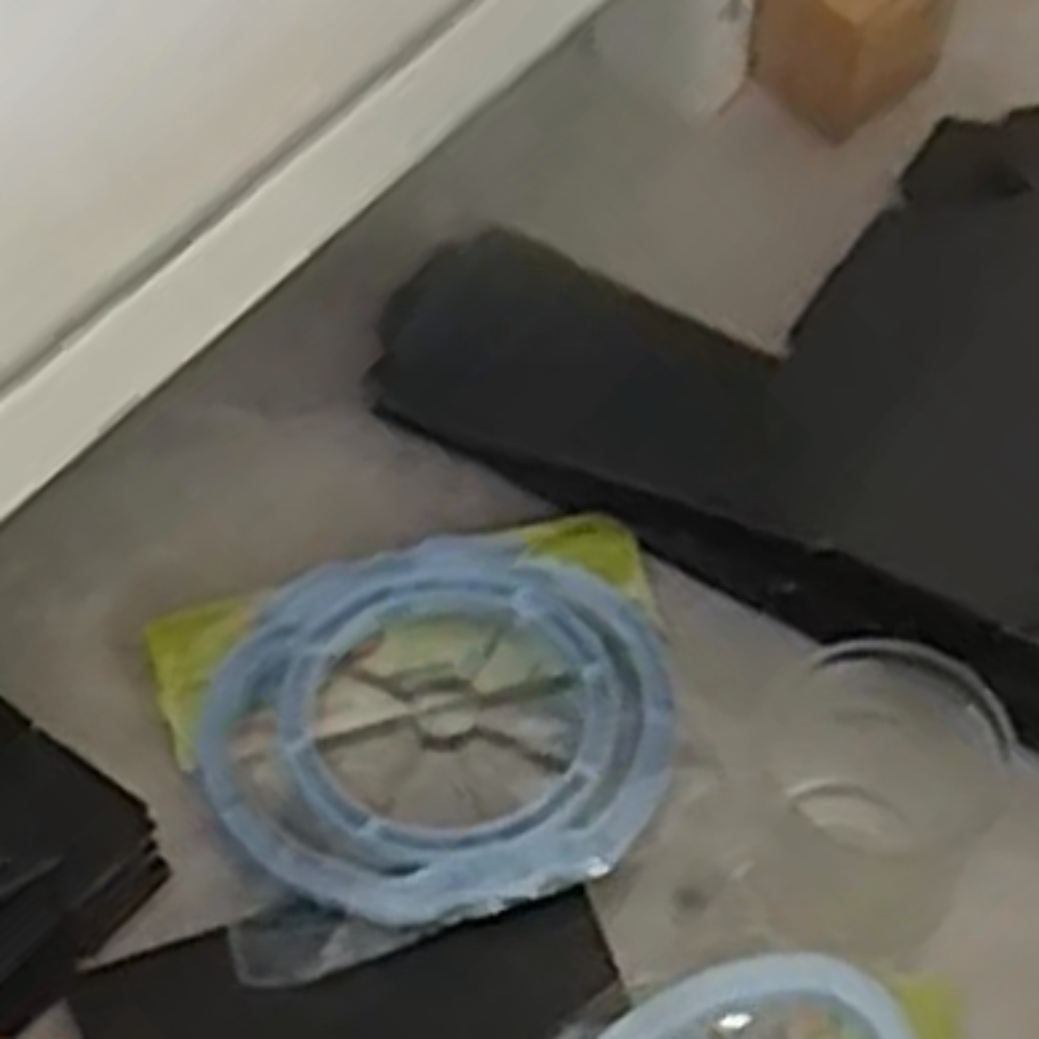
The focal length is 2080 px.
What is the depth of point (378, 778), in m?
0.714
